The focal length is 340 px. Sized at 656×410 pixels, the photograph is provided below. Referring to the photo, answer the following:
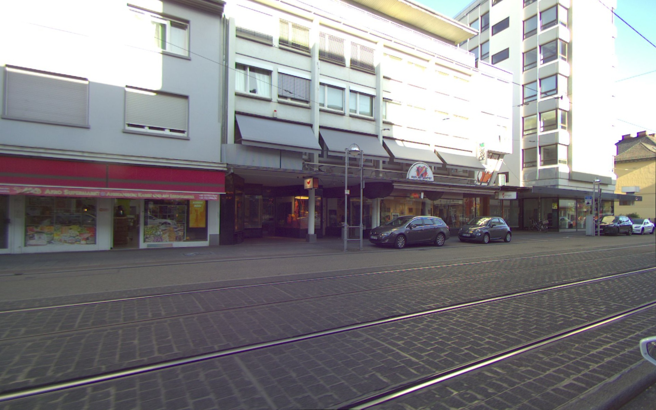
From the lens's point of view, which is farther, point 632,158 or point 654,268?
point 632,158

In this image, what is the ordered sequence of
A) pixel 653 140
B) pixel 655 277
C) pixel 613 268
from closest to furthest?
pixel 655 277, pixel 613 268, pixel 653 140

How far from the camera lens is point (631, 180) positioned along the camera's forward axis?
4595 centimetres

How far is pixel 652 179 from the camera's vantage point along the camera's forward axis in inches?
1751

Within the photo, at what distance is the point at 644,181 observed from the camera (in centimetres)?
4513

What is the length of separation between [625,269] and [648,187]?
49795 millimetres

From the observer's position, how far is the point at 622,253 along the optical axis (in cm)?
1286

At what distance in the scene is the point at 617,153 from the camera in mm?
47787

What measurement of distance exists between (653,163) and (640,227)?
67.9 ft

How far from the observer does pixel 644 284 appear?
6954 mm

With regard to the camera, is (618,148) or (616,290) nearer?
(616,290)

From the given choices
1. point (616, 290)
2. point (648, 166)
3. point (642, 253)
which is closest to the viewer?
point (616, 290)

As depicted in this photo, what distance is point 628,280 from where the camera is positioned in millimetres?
7405

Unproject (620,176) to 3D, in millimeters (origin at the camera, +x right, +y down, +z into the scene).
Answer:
(40536, -4197, 46931)

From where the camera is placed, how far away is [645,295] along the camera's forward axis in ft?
19.9

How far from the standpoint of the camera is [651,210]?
146ft

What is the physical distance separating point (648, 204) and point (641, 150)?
715 cm

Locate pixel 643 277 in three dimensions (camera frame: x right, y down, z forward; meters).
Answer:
(7.16, 1.54, 7.69)

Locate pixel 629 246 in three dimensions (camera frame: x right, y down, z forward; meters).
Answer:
(13.43, 1.70, 15.11)

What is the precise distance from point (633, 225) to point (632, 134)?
4011cm

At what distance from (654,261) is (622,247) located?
5302 millimetres

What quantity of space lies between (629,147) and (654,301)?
186 ft
